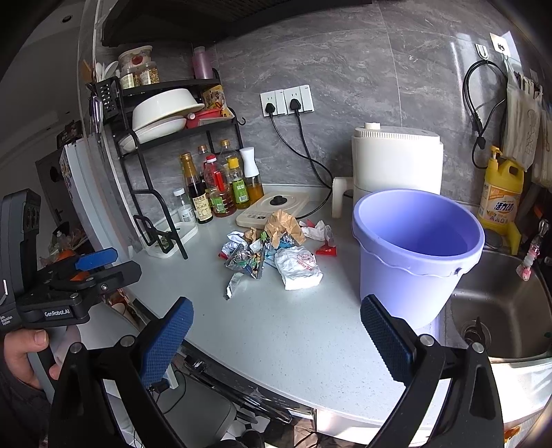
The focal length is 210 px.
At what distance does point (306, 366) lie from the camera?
0.844 feet

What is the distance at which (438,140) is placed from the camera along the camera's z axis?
27.8 centimetres

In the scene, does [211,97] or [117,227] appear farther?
[117,227]

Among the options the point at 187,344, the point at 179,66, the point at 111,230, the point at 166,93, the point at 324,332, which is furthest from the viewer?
the point at 111,230

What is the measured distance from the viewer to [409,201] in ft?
1.002

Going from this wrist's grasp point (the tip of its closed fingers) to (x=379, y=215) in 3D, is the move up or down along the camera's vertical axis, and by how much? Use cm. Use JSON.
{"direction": "up", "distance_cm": 7.0}

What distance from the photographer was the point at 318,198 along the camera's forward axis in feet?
2.275

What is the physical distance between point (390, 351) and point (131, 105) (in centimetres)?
78.0

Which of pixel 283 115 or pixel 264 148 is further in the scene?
pixel 264 148

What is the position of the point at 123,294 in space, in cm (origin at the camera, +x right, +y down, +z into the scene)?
(-103.8, 39.3, 113.0)

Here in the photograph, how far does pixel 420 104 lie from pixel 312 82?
1.045ft

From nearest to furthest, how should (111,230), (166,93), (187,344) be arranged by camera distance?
(187,344) < (166,93) < (111,230)

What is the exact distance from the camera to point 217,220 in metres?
0.717

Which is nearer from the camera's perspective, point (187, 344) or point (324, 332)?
point (324, 332)

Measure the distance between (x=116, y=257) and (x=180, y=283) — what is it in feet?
0.857

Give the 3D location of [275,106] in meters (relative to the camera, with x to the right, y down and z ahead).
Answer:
(-0.002, -0.417, 0.590)

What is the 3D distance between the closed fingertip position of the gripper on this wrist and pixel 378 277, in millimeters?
165

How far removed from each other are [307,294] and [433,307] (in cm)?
22.3

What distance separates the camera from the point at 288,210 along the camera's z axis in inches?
24.38

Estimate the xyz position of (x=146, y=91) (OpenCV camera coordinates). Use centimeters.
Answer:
(-35.5, -39.7, 39.7)

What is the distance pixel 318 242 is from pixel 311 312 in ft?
0.678

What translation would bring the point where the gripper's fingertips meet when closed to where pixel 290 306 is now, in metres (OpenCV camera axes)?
(0.024, 0.087, 0.228)

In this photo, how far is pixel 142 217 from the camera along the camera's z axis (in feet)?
1.570

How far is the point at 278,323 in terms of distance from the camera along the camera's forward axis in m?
0.331

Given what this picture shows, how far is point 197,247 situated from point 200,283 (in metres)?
0.162

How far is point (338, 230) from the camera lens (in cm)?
53.3

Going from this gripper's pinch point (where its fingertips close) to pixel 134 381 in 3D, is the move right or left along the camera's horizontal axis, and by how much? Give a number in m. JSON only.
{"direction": "left", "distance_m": 0.048}
